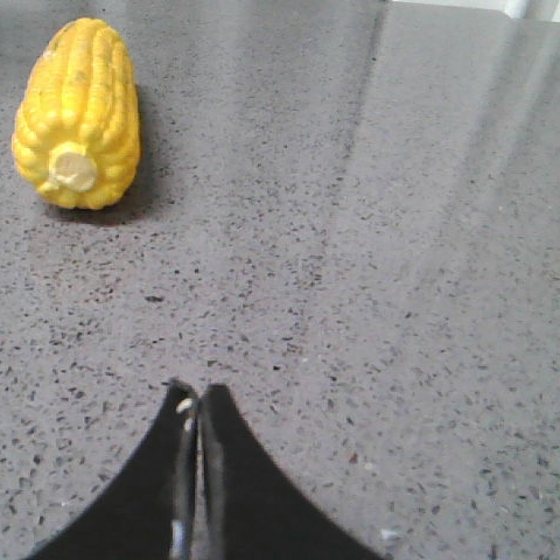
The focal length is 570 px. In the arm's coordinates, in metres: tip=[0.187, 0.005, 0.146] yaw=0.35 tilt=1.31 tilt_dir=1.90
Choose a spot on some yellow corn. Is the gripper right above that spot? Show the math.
Yellow corn: at (75, 140)
Going straight down, the gripper lands at: (195, 521)
Offset right in the picture: about -0.047 m
Offset up in the picture: about 0.122 m
Picture right, in the arm's axes = (cos(yaw), sin(yaw)) = (cos(0.35), sin(0.35)) = (0.939, 0.343)
Picture up, in the arm's axes = (-sin(yaw), cos(yaw)) = (-0.343, 0.939)
Move = offset right * picture right + offset up * picture up = -0.047 * (0.939, 0.343) + 0.122 * (-0.343, 0.939) = (-0.086, 0.098) m
Goal = tip + move = (0.187, 0.005) + (-0.086, 0.098) = (0.101, 0.103) m
Length of the move = sqrt((-0.086)^2 + 0.098^2) = 0.130 m
Lined up (within 0.02 m)? 0.130 >= 0.02, so no
